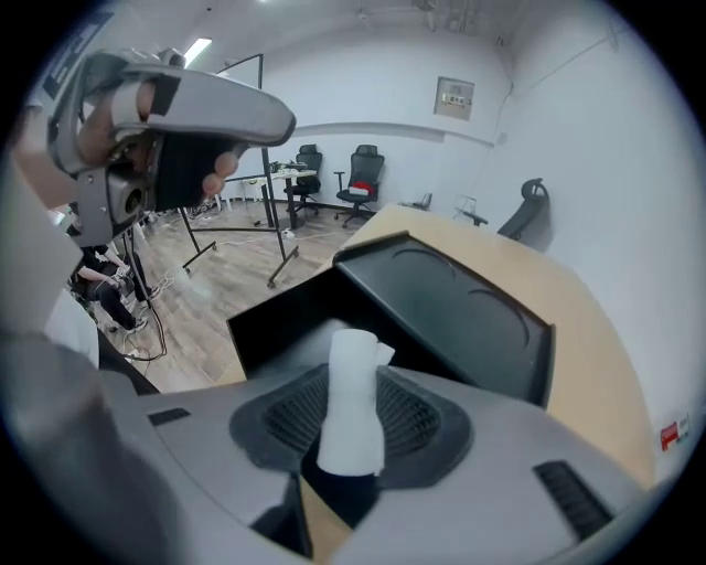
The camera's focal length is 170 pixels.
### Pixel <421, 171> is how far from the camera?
Approx. 219.8 cm

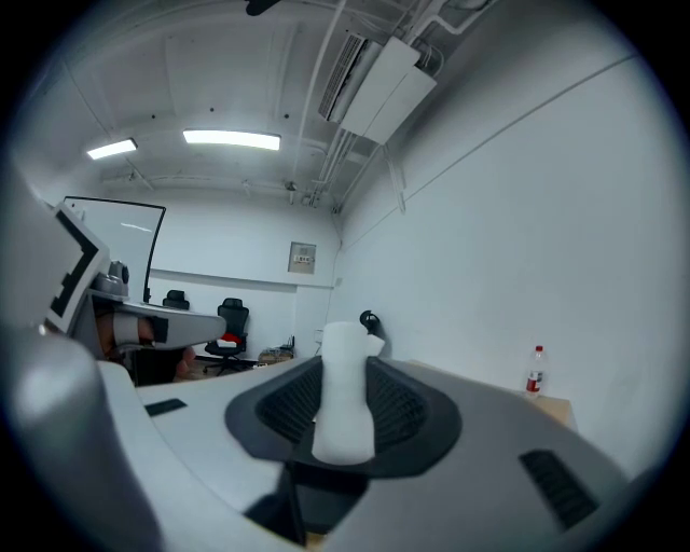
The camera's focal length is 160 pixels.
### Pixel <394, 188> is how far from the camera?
Approx. 165.1 cm

